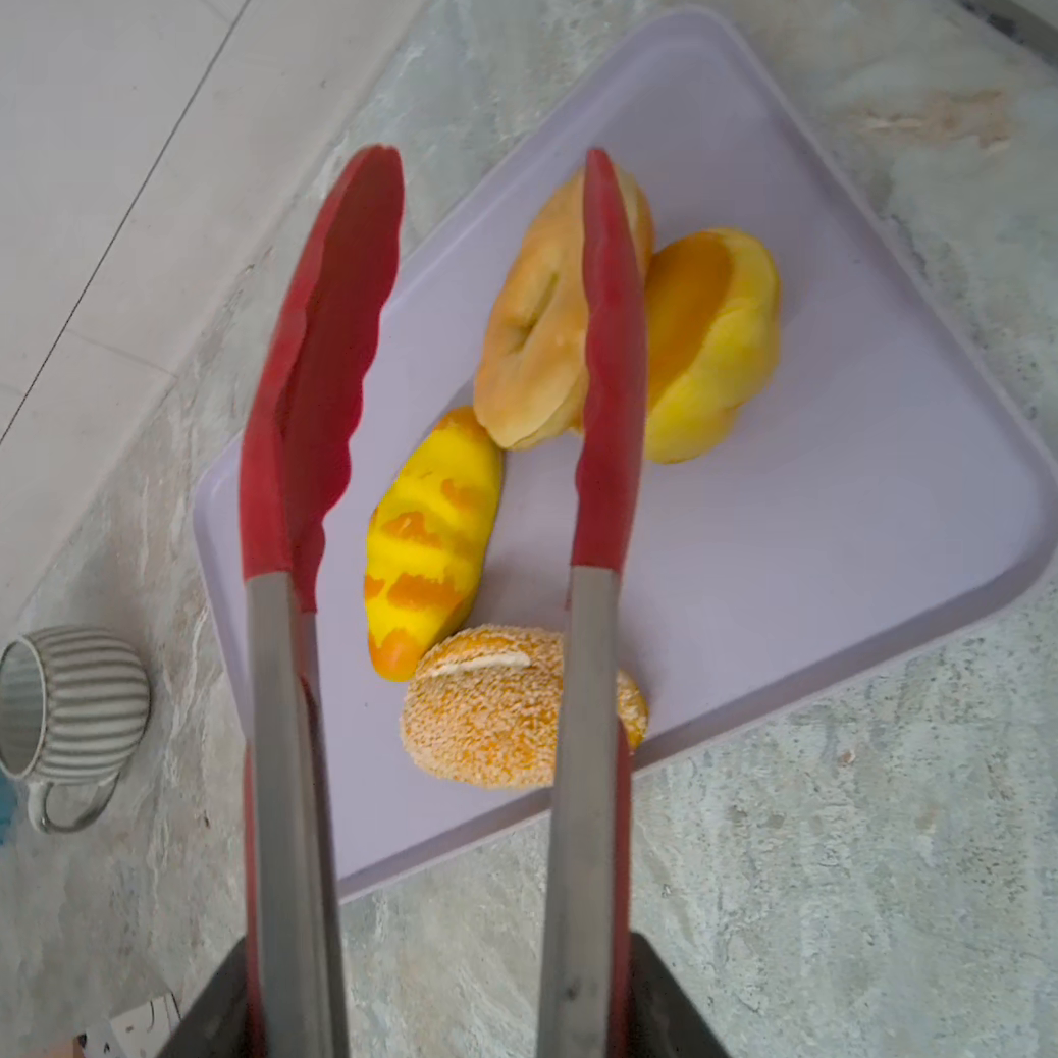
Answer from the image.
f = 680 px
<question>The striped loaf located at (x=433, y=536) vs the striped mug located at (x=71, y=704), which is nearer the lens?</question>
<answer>the striped loaf</answer>
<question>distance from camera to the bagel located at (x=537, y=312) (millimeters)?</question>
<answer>roughly 279 millimeters</answer>
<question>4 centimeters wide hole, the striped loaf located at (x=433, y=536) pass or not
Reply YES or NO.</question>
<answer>NO</answer>
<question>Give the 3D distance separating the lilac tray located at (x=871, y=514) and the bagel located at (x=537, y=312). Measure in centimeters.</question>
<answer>roughly 14.4 centimeters</answer>
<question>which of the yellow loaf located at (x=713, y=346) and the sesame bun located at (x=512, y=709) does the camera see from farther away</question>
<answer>the sesame bun</answer>
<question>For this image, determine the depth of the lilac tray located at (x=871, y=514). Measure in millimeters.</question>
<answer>roughly 242 millimeters</answer>
